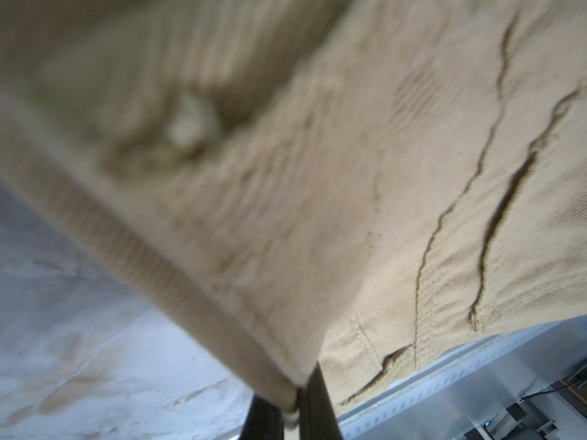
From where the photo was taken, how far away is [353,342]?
0.456 ft

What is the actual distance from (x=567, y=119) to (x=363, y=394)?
187 mm

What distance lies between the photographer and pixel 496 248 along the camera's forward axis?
0.132 metres

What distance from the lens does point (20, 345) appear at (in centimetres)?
8.2

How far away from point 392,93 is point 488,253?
0.112m

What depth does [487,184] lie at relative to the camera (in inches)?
4.05

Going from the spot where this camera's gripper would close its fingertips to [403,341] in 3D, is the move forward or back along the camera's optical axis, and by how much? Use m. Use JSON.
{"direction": "forward", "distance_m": 0.062}

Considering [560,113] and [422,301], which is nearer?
[560,113]

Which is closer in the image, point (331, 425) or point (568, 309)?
point (331, 425)

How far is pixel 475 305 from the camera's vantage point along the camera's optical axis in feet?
0.513

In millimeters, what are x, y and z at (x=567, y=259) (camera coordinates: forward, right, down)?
(159, 176, 24)

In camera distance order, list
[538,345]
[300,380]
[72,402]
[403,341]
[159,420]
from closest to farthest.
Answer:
[300,380] < [72,402] < [159,420] < [403,341] < [538,345]

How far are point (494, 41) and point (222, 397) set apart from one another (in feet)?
0.615

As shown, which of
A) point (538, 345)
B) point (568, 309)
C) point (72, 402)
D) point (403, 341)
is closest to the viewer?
point (72, 402)

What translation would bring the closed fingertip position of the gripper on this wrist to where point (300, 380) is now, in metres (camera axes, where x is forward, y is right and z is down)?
(-0.014, 0.003, -0.002)

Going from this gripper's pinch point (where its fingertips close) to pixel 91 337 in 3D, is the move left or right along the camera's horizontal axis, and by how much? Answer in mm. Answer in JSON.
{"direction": "left", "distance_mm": 74}

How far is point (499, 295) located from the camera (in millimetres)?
159

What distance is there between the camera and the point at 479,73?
0.246 ft

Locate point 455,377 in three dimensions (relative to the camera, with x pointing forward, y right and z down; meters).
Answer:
(0.264, 0.174, 0.160)

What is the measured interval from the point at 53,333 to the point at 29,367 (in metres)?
0.018

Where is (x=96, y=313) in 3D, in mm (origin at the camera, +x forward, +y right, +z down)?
(86, -70, 31)

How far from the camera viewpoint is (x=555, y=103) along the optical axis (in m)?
0.093

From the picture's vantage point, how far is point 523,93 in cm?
8.5

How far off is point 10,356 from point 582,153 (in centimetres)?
24.2

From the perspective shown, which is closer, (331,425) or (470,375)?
(331,425)

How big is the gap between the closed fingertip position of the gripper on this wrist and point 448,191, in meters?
0.088
